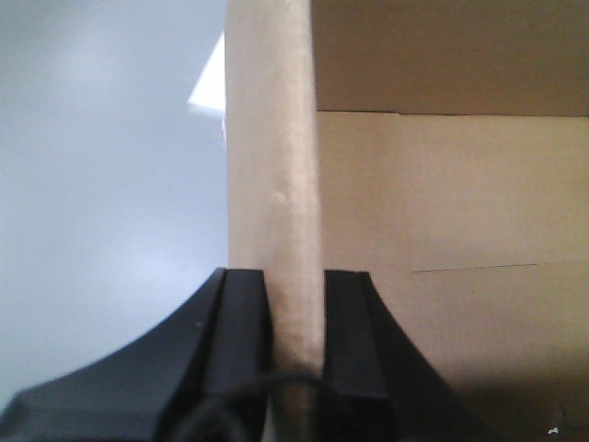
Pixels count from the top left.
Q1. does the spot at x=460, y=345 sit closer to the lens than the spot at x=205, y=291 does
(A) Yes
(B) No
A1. B

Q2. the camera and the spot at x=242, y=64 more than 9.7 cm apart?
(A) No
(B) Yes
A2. B

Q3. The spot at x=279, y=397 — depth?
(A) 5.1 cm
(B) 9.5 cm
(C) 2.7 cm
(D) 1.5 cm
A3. B

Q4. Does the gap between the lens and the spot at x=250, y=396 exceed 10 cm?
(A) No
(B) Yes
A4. A

